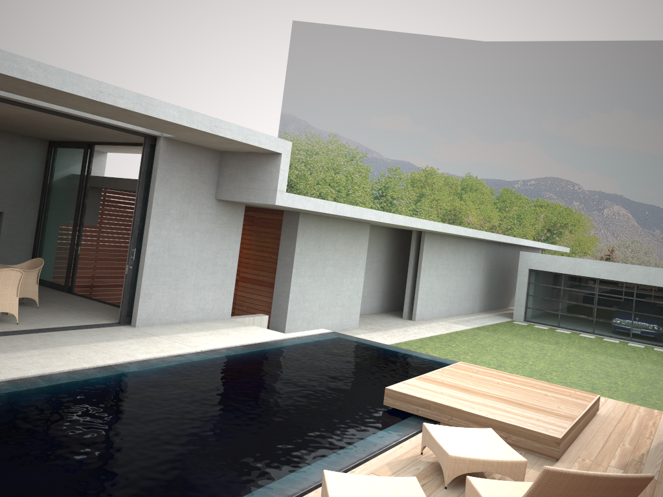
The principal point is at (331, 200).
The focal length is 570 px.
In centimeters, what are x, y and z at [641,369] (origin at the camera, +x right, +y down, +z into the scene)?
(825, 450, 1524)

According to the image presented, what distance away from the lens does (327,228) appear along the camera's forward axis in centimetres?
1420

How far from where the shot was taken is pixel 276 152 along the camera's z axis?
10091mm

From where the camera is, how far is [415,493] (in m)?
4.01

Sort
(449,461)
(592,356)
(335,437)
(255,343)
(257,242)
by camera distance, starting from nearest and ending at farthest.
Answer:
(449,461), (335,437), (255,343), (257,242), (592,356)

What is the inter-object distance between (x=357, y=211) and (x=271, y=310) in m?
3.18

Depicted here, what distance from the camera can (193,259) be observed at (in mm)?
10603

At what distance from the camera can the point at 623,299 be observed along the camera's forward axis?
21050 millimetres

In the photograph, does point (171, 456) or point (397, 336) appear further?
point (397, 336)

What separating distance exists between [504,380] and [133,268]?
6.21m

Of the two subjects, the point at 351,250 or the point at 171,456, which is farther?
the point at 351,250

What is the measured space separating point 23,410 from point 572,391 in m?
6.70

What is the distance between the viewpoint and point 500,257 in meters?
26.0

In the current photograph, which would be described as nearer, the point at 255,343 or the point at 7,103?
the point at 7,103

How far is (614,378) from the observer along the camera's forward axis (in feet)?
44.0

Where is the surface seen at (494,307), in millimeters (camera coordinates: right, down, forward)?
(7332, 4830, 25764)

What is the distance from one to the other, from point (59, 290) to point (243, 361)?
6.02m

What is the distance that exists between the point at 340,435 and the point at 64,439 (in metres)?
2.55

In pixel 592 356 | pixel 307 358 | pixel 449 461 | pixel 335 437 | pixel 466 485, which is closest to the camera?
pixel 466 485

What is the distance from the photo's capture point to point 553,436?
18.9ft

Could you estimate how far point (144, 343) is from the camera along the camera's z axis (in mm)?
8568

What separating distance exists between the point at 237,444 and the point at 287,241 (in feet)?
26.8

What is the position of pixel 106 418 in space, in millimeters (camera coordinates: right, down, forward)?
(-2148, 2081, 5462)
